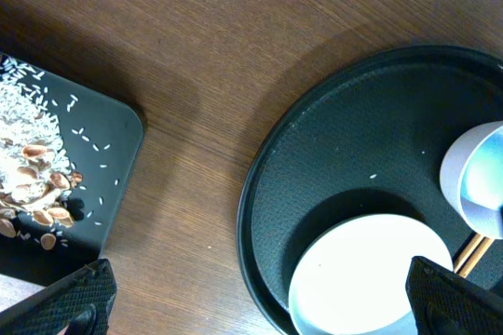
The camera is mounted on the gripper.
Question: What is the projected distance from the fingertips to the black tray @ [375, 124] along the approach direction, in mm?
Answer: 224

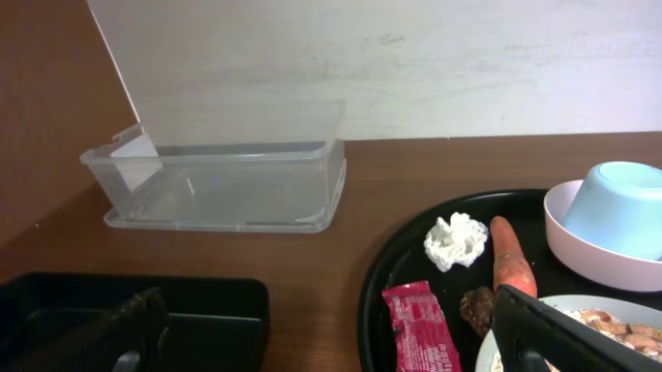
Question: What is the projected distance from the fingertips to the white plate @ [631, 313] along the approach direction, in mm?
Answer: 108

